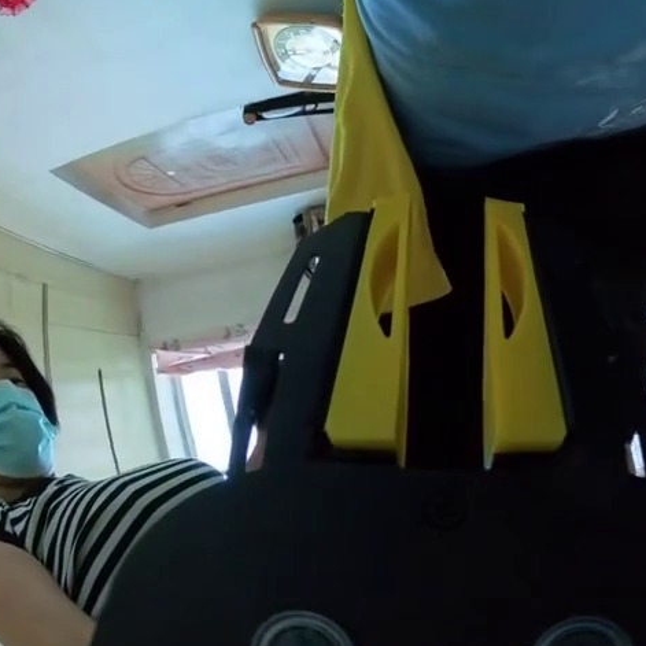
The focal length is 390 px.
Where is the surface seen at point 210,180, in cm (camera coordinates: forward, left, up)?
(310.7, 98.9, 111.7)

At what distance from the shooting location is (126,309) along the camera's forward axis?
193.17 inches

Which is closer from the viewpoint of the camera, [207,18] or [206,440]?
[207,18]

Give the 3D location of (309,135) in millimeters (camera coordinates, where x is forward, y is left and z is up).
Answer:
(2592, 154, 1318)

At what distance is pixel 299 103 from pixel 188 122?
72.1 cm

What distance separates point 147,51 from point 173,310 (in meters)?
3.709

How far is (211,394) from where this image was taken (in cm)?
510.3

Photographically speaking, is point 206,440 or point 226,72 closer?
point 226,72

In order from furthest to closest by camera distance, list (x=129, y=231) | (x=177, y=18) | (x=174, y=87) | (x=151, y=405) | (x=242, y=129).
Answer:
(x=151, y=405), (x=129, y=231), (x=242, y=129), (x=174, y=87), (x=177, y=18)

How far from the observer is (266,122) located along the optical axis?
92.89 inches

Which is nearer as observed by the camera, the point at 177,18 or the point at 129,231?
the point at 177,18

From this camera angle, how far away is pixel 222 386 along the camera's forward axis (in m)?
5.060

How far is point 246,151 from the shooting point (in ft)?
8.946

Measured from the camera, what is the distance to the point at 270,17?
4.343ft

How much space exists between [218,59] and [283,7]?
456 millimetres

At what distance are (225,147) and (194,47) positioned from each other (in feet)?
3.630

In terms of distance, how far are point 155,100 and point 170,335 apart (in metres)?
3.443

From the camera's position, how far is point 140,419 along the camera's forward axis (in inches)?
188.73

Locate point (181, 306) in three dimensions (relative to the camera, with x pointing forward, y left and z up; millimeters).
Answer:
(4876, 1773, 137)

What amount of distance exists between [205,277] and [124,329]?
1.265 meters

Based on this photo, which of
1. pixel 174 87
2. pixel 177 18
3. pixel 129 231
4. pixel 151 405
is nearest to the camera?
pixel 177 18

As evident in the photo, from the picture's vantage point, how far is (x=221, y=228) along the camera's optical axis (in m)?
3.838

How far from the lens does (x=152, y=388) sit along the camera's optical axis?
5009mm
